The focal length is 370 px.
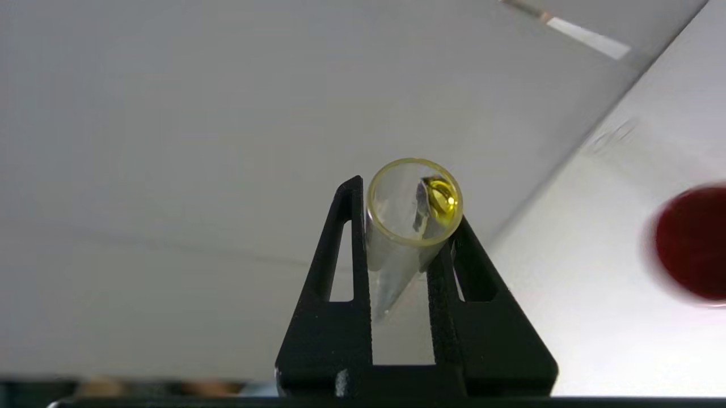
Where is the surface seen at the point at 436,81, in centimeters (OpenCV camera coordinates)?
(8.1, -12.6, 38.3)

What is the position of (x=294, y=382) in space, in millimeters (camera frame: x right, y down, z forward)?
(-12, 34, 68)

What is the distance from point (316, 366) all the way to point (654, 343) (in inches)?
15.77

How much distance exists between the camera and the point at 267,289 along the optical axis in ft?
1.977

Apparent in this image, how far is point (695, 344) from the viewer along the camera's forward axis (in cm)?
30.8

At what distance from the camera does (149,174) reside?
42.4cm

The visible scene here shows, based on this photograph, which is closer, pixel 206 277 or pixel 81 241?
pixel 81 241

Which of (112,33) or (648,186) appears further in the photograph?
(648,186)

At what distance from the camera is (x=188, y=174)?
1.411 feet

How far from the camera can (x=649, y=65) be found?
0.396m

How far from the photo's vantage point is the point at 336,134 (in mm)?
413

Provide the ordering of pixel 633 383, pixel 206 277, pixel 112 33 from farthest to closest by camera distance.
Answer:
pixel 206 277 > pixel 633 383 > pixel 112 33

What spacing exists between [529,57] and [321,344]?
0.397 meters

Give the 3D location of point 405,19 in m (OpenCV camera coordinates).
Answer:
(0.043, -0.169, 0.338)

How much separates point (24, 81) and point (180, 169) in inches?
6.09

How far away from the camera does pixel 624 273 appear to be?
37.0 centimetres

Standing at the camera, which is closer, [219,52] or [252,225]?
[219,52]

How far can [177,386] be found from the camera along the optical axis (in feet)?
2.617

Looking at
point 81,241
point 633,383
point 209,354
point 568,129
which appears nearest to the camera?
point 633,383

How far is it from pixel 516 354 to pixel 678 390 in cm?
37.0

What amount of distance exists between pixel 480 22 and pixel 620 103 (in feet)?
0.652

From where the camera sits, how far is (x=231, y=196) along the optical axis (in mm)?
460

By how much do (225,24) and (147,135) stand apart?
154 millimetres
